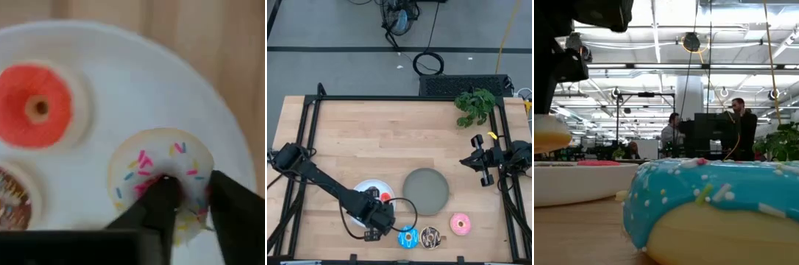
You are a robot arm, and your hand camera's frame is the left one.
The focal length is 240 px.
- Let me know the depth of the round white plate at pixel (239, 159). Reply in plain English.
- In camera coordinates, the round white plate at pixel (239, 159) has a depth of 13.1 cm.
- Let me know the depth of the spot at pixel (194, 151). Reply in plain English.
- In camera coordinates, the spot at pixel (194, 151) has a depth of 9.3 cm.
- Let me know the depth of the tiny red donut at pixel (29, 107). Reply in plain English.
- In camera coordinates, the tiny red donut at pixel (29, 107) has a depth of 13.1 cm.
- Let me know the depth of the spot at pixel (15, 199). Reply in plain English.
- In camera coordinates, the spot at pixel (15, 199) has a depth of 13.6 cm.
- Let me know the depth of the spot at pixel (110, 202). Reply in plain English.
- In camera coordinates, the spot at pixel (110, 202) has a depth of 15.2 cm.
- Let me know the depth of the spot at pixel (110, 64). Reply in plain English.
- In camera coordinates, the spot at pixel (110, 64) has a depth of 13.4 cm.
